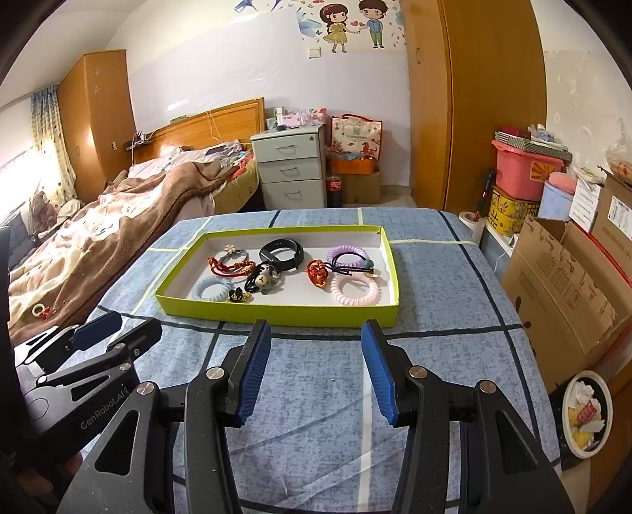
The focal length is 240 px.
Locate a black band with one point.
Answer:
(281,251)

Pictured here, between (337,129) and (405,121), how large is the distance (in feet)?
1.696

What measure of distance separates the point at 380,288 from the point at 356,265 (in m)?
0.045

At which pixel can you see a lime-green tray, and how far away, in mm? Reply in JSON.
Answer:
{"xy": [276, 312], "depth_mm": 229}

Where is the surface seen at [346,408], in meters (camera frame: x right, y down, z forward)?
(0.025, 0.113, 0.168)

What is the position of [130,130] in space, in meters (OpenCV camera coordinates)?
(-1.834, -1.345, 1.609)

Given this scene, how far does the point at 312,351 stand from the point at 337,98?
1.757 metres

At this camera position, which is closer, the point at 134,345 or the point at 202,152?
the point at 134,345

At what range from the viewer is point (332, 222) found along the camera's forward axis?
0.404m

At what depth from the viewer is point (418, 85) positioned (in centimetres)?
104.4

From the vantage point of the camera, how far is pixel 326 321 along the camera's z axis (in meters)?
0.229

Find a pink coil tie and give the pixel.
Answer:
(355, 291)

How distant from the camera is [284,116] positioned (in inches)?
57.15

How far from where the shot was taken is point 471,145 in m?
0.778

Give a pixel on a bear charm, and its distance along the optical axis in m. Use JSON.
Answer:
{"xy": [266, 279], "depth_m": 0.278}

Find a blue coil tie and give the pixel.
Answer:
[212, 288]

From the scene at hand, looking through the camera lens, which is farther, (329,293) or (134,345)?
(329,293)

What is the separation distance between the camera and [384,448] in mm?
136

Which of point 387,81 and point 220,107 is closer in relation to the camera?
point 387,81

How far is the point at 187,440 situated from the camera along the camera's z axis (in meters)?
0.045

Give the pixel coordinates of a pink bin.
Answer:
(525, 169)

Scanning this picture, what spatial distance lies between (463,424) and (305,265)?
0.892 feet

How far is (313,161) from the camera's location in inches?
51.06
